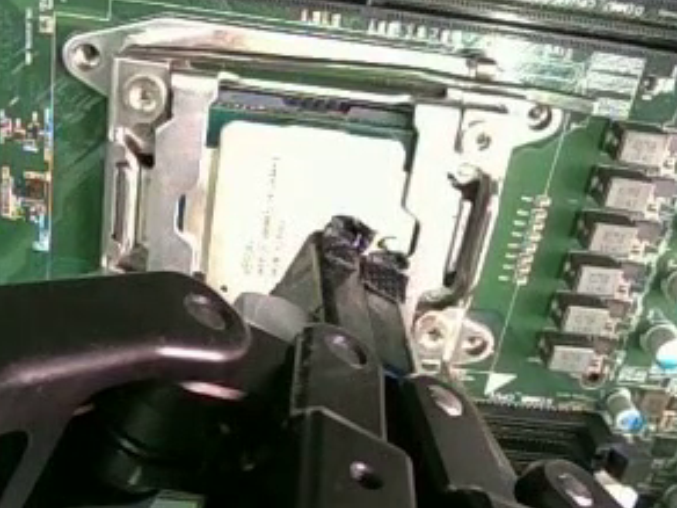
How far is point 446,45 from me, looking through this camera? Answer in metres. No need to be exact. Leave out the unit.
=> 0.19
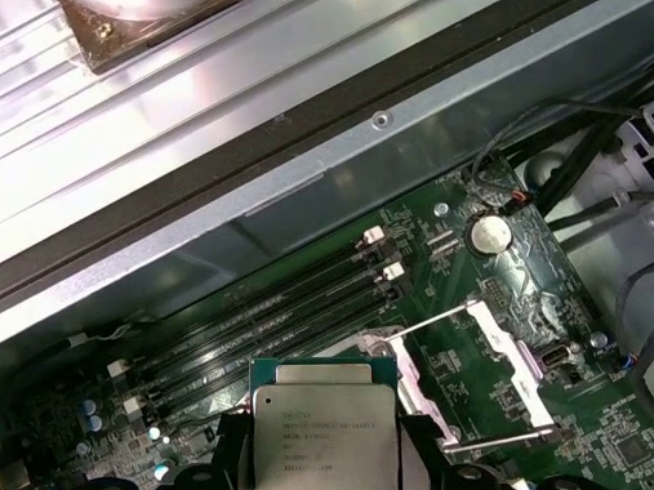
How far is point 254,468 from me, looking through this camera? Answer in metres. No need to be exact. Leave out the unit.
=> 0.15
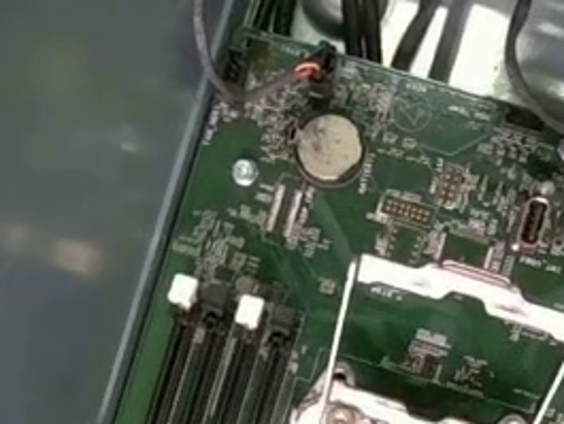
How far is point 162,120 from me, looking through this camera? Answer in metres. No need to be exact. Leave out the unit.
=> 0.24
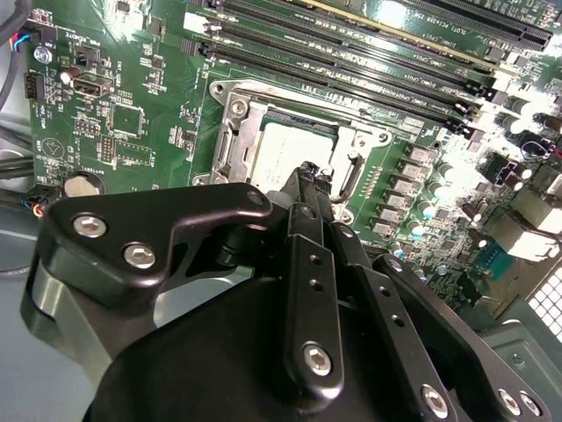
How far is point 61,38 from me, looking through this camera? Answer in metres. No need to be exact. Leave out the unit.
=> 0.17
